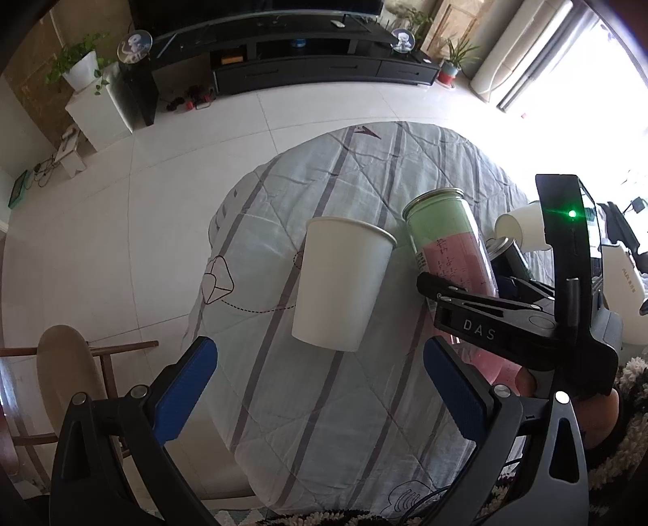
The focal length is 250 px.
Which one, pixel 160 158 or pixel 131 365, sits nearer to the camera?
pixel 131 365

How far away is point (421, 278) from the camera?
0.197m

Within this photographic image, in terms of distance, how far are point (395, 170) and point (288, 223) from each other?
143mm

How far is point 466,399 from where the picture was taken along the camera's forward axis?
66 millimetres

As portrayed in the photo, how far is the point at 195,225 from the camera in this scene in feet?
3.151

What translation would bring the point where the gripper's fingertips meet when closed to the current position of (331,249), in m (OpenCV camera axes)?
(0.009, -0.046, 0.037)

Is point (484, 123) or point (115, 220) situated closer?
point (115, 220)

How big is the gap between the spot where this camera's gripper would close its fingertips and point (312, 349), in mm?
84

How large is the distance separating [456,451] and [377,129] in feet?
1.343

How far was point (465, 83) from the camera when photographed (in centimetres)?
167.1

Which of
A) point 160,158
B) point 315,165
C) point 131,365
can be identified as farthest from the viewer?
point 160,158

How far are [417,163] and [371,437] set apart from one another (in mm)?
311

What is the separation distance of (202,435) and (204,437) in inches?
0.40

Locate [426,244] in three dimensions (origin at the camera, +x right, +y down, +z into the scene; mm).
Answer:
(95, -19, 203)

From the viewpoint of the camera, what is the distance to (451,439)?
19.5cm

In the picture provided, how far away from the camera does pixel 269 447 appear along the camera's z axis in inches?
6.96

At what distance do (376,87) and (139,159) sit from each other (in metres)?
1.552

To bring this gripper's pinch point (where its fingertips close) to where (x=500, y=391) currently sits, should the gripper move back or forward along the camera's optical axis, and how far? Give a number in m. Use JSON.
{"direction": "back", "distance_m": 0.070}

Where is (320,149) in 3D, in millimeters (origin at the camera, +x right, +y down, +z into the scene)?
(2, -132, 262)

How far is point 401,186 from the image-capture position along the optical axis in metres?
0.262

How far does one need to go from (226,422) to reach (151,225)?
1.055 meters

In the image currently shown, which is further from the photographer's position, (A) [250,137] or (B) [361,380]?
(A) [250,137]

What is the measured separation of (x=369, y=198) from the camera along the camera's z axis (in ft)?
0.824

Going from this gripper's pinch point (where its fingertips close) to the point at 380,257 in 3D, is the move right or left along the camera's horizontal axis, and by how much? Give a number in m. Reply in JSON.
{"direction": "right", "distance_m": 0.044}

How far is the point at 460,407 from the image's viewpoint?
0.068 m

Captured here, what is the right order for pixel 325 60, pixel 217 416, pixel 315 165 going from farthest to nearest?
pixel 325 60 > pixel 315 165 > pixel 217 416

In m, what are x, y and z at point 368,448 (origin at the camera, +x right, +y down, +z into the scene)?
(0.047, 0.172, 0.186)
